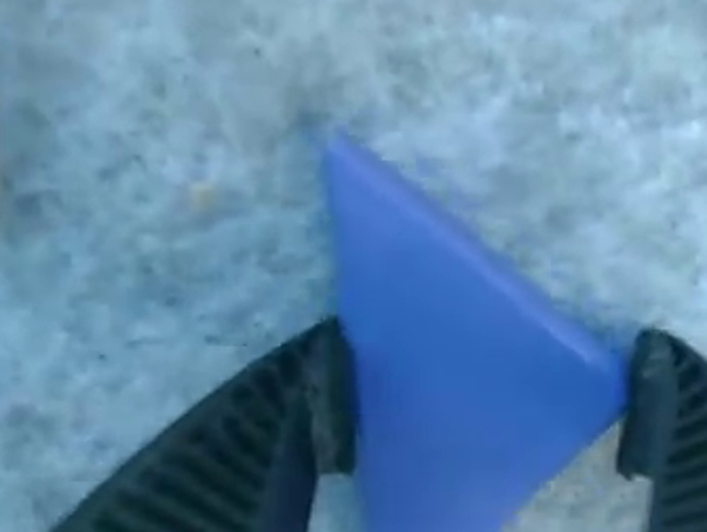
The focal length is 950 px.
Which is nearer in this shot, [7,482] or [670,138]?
[670,138]

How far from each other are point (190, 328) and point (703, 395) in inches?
2.51

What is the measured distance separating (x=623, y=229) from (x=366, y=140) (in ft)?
0.109

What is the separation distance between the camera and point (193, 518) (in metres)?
0.095

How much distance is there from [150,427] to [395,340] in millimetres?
39

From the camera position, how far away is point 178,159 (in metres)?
0.119

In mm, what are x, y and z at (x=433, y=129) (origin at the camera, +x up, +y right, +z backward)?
(16, 10, -113)

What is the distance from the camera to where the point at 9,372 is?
0.132 meters

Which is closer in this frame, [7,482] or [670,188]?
[670,188]

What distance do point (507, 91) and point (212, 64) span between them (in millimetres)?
35

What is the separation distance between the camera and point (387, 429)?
0.386 ft

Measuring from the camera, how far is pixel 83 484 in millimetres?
136

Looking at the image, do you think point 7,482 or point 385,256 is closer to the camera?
point 385,256

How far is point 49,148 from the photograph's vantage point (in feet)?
0.396

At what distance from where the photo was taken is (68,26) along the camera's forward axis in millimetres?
115

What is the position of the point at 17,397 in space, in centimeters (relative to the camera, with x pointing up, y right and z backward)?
(-1.7, -4.4, -13.3)

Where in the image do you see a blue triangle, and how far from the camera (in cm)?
[448,305], 10.9 cm

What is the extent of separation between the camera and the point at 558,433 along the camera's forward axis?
11.2 cm
